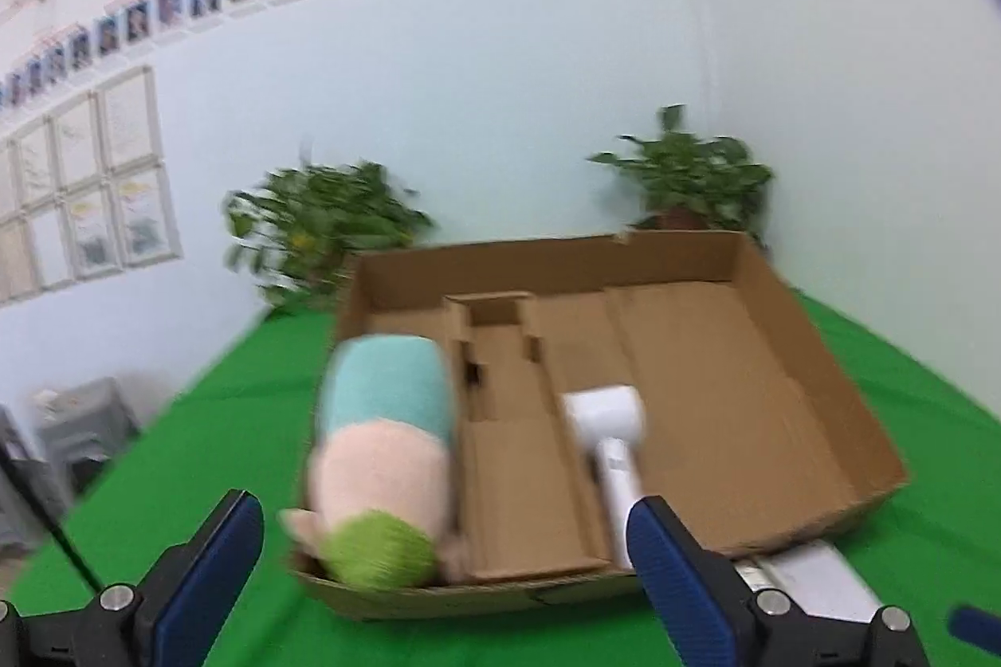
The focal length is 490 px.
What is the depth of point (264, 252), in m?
1.086
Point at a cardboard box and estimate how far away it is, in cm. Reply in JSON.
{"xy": [763, 448], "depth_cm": 35.7}
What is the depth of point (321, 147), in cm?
122.5
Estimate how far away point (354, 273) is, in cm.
49.4
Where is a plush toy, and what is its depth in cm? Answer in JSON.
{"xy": [378, 520], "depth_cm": 25.4}
